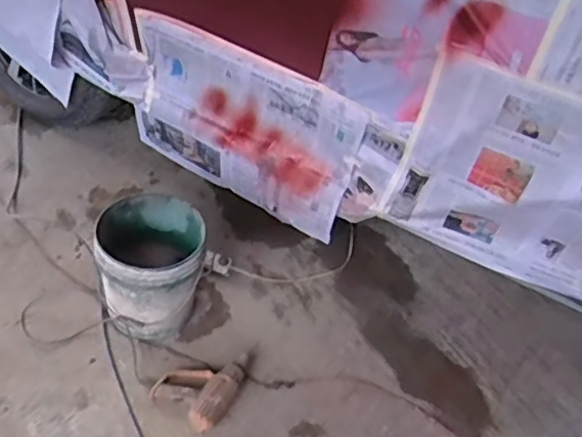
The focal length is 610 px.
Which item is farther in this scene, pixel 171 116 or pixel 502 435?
pixel 171 116

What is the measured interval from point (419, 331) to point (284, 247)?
538mm

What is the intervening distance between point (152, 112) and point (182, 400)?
39.81 inches

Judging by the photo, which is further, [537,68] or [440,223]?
[440,223]

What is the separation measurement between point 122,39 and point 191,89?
291 millimetres

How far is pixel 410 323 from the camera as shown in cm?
205.3

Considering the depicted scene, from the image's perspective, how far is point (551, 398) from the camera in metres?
1.957

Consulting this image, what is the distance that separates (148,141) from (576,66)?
1444mm

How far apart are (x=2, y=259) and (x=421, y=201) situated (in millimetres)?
1339

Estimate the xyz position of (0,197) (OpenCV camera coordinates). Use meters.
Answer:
(-1.053, -0.078, 2.133)

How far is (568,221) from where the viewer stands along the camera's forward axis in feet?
5.450

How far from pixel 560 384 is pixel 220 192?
1.287 metres

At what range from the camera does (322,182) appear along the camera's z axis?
6.303 feet

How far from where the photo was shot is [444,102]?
5.243 ft

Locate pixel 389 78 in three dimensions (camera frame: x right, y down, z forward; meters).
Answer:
(0.257, -0.370, 1.635)

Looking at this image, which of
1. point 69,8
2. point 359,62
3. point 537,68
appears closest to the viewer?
point 537,68

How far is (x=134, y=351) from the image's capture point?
1739mm

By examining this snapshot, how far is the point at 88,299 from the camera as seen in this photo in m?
1.857

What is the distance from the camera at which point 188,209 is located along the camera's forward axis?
5.708ft

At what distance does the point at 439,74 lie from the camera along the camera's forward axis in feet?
5.102

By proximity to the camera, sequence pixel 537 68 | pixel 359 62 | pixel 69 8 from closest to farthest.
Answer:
pixel 537 68 → pixel 359 62 → pixel 69 8

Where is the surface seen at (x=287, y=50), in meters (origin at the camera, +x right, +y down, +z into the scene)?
(-0.010, -0.480, 1.747)
